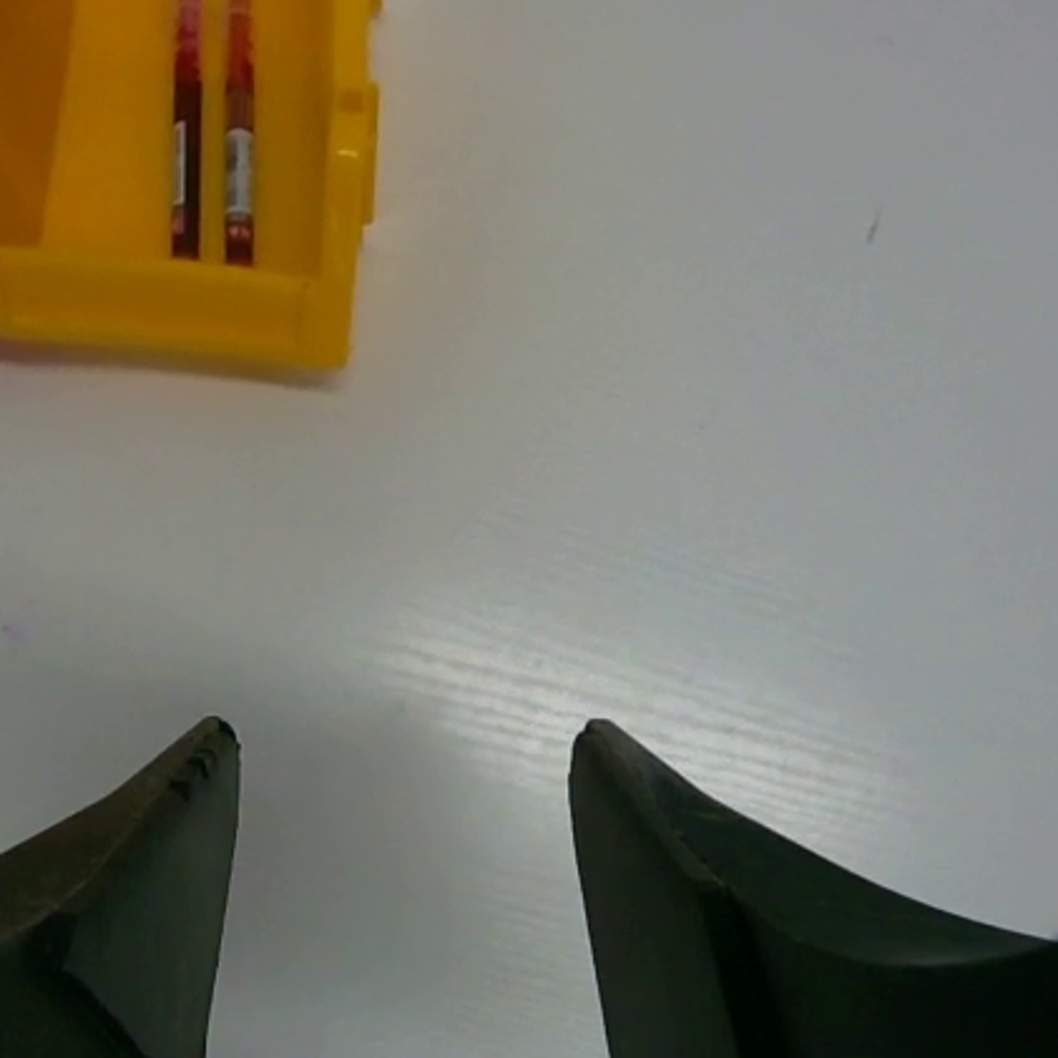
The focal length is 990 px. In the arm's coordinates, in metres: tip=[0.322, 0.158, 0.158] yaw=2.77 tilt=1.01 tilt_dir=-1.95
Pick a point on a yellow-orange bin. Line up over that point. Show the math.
Yellow-orange bin: pixel (38, 111)
Spot straight below the gripper: (406, 753)
Offset right in the picture ≈ -0.118 m
Offset up in the picture ≈ 0.206 m
Picture right, in the arm's axes = (cos(yaw), sin(yaw)) = (cos(2.77), sin(2.77)) = (-0.932, 0.363)
Picture up, in the arm's axes = (-sin(yaw), cos(yaw)) = (-0.363, -0.932)
Move = offset right * picture right + offset up * picture up = -0.118 * (-0.932, 0.363) + 0.206 * (-0.363, -0.932) = (0.035, -0.235) m
Target = tip + move = (0.322, 0.158) + (0.035, -0.235) = (0.357, -0.077) m
Length of the move = sqrt(0.035^2 + (-0.235)^2) = 0.238 m
Lined up before moving (within 0.02 m)? 0.238 >= 0.02, so no
